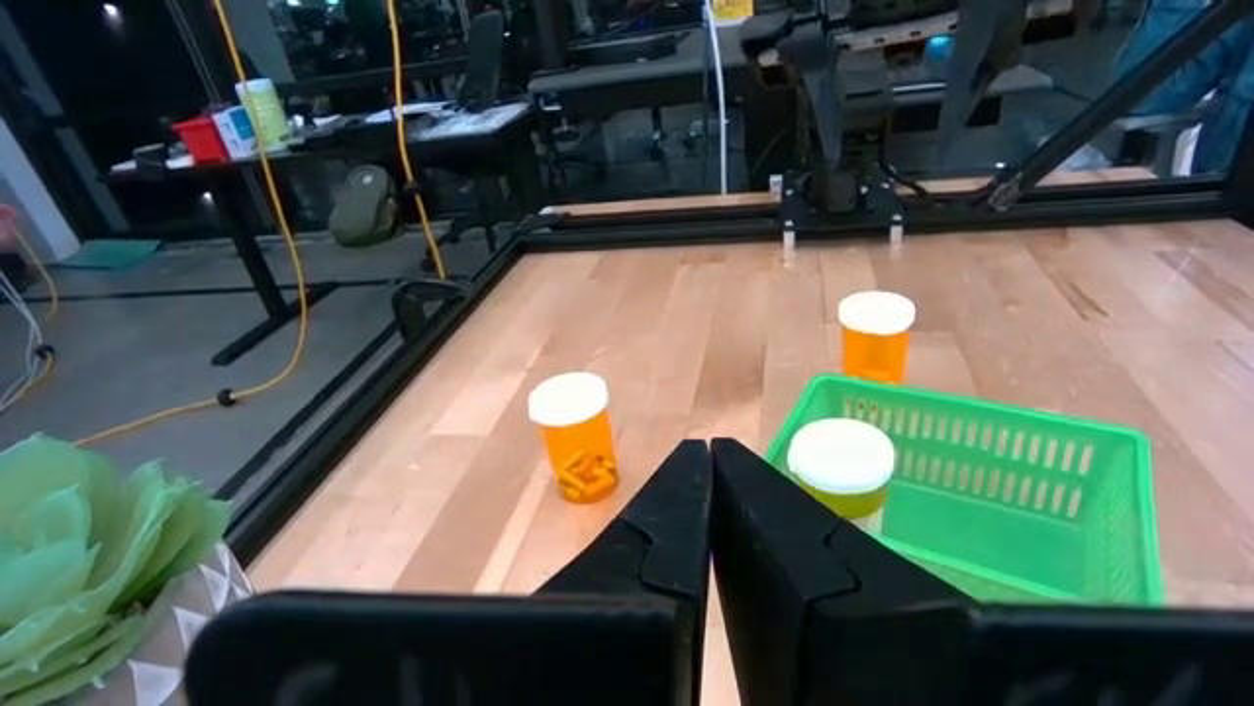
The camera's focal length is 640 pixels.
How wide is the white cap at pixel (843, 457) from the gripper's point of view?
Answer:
About 45 millimetres
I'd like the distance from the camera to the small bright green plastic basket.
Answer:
About 322 millimetres
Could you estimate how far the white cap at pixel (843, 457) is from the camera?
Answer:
About 280 millimetres
